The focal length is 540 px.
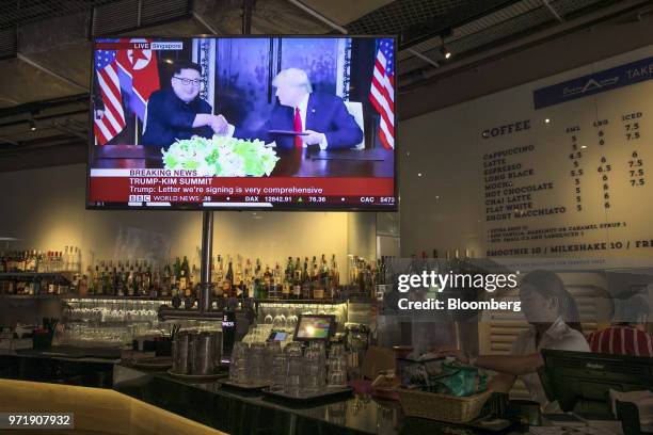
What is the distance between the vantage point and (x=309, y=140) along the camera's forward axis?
2547 millimetres

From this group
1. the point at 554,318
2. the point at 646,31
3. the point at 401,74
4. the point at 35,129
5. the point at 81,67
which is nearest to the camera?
the point at 554,318

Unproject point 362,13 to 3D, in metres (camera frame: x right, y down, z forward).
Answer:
(0.21, -1.21, 3.22)

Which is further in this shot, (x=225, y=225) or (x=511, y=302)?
(x=225, y=225)

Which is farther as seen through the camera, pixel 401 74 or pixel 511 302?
pixel 401 74

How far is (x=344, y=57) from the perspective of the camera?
2594 mm

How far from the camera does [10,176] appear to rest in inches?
249

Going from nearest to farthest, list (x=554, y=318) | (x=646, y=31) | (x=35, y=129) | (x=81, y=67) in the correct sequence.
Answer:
(x=554, y=318), (x=646, y=31), (x=81, y=67), (x=35, y=129)

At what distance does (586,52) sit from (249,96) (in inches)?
90.5

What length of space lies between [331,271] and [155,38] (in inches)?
94.5

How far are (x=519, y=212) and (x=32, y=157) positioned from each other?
550 centimetres

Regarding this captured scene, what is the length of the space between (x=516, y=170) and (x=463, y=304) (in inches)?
52.2

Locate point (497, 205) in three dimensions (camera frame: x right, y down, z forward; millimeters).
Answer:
(1220, -87, 3875)

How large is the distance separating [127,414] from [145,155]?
132 centimetres

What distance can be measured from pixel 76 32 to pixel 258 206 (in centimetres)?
198

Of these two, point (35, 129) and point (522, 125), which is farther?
point (35, 129)

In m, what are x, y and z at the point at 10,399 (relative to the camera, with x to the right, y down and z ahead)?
(-1.93, 1.11, 3.32)

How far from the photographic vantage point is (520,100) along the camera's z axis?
380 cm

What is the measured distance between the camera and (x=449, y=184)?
417 cm

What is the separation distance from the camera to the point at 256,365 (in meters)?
2.09

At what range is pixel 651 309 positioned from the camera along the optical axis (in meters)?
3.28

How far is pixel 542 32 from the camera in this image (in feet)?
12.7

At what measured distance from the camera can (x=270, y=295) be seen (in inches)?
178
